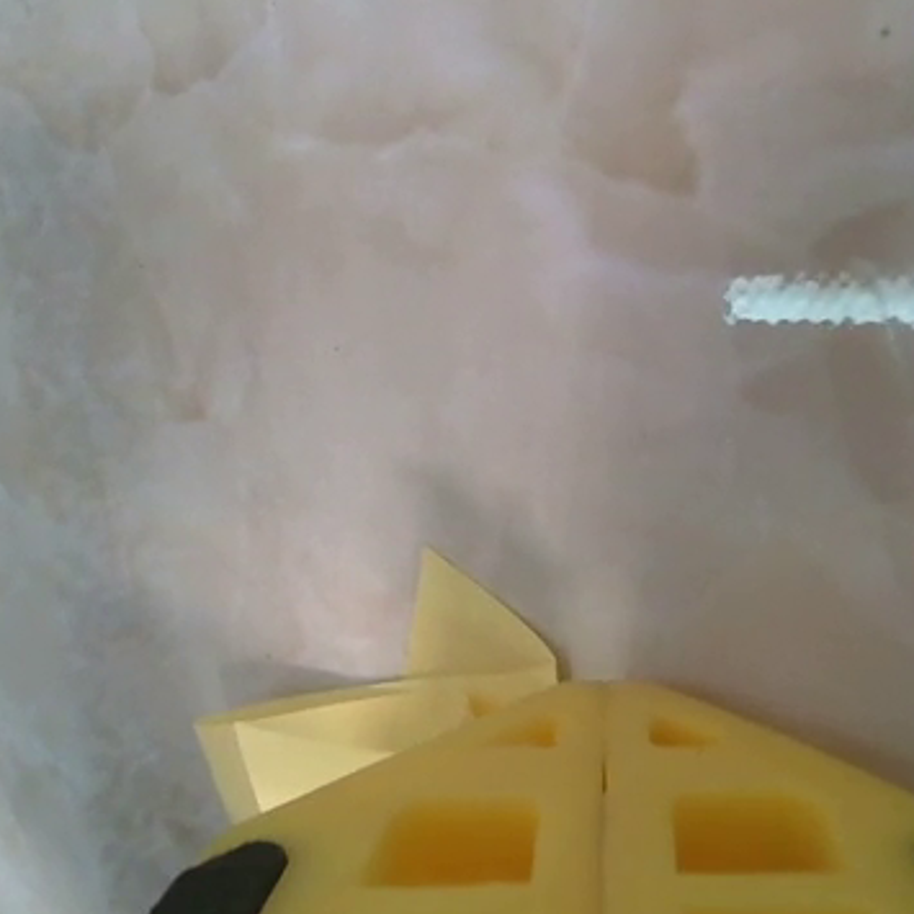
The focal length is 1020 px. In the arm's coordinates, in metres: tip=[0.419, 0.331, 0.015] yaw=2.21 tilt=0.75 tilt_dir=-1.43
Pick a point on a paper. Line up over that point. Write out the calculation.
Paper: at (359, 722)
Going straight down, the gripper lands at: (633, 719)
Offset right in the image ~ -0.041 m
Offset up in the image ~ -0.013 m
Image right, in the arm's axes = (cos(yaw), sin(yaw)) = (cos(2.21), sin(2.21)) = (-0.597, 0.803)
Image up, in the arm's axes = (-sin(yaw), cos(yaw)) = (-0.803, -0.597)
Move = offset right * image right + offset up * image up = -0.041 * (-0.597, 0.803) + (-0.013) * (-0.803, -0.597) = (0.035, -0.025) m
Target = tip + move = (0.419, 0.331) + (0.035, -0.025) = (0.454, 0.306) m
Distance to move = sqrt(0.035**2 + (-0.025)**2) = 0.043 m
Lined up already (within 0.02 m)? 0.043 >= 0.02, so no
